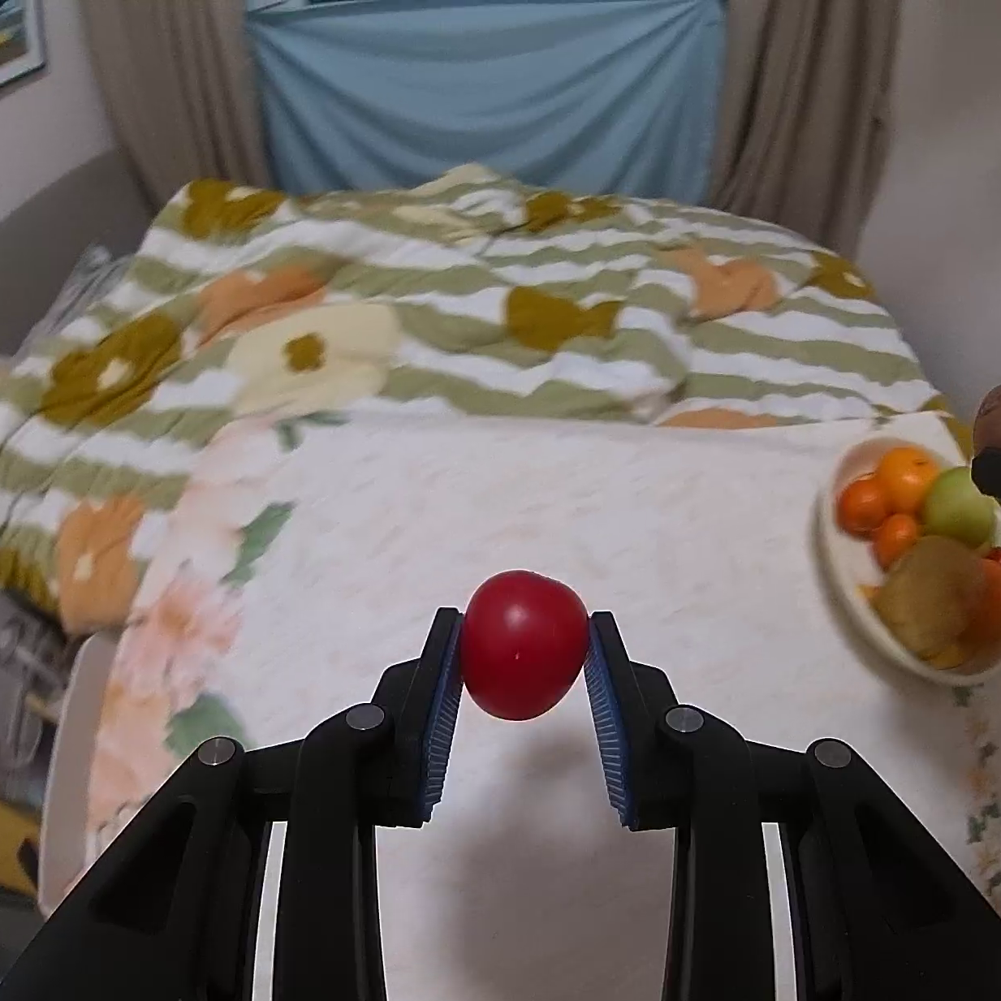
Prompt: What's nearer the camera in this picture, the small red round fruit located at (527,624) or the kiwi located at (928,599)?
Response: The small red round fruit.

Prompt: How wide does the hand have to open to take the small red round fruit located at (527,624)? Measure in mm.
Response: 28 millimetres.

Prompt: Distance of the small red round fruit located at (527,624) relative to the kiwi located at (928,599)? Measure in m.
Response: 0.24 metres.

